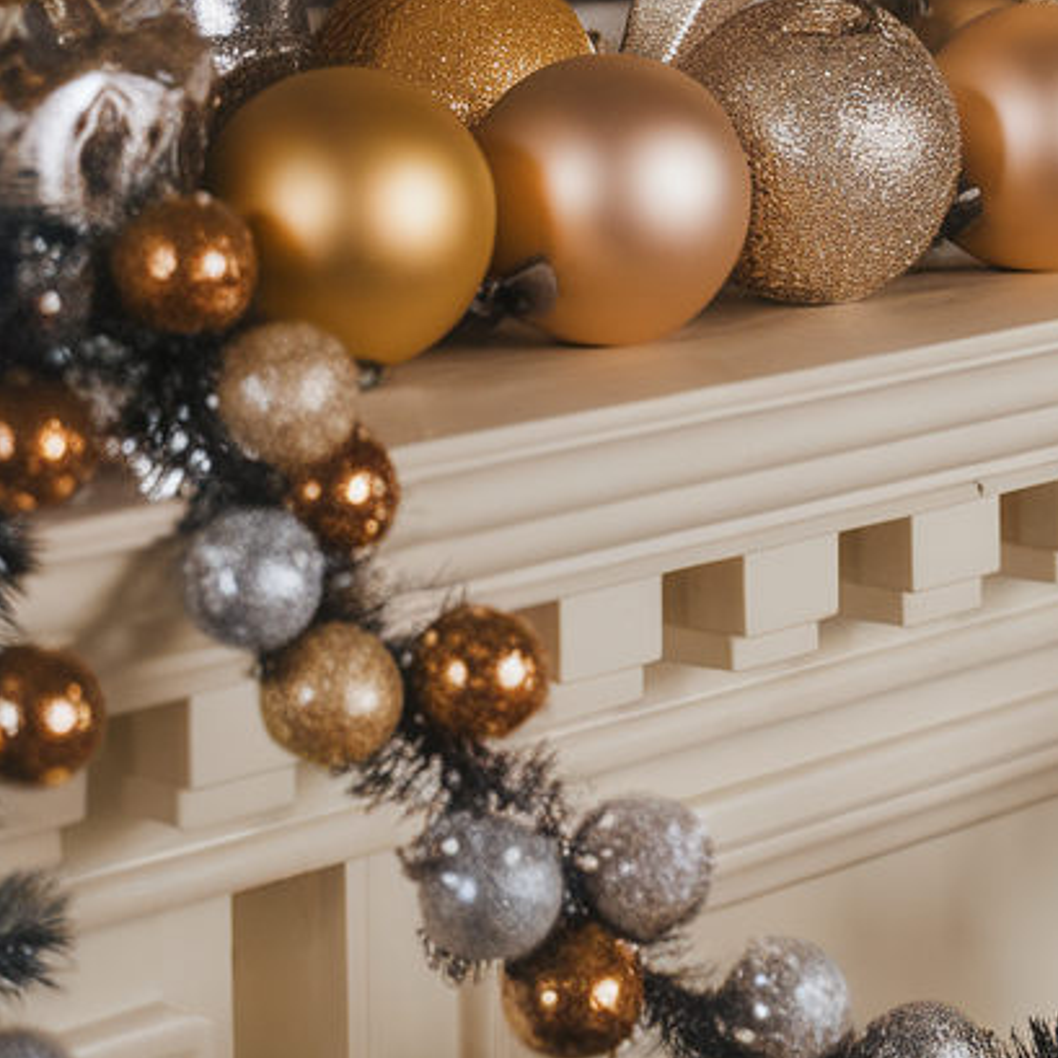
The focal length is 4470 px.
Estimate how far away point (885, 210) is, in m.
1.224
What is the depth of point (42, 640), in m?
1.075
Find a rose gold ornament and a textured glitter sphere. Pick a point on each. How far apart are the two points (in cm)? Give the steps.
Rose gold ornament: pixel (619, 195), depth ≈ 115.9 cm
Textured glitter sphere: pixel (831, 140), depth ≈ 121.5 cm
Gap in the image plane ≈ 5.6 cm
Depth gap = 121.5 - 115.9 = 5.6 cm
Straight-line distance = sqrt(gap in the image plane^2 + depth gap^2) = sqrt(5.6^2 + 5.6^2) = 7.9 cm
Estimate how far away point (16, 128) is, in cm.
107.0
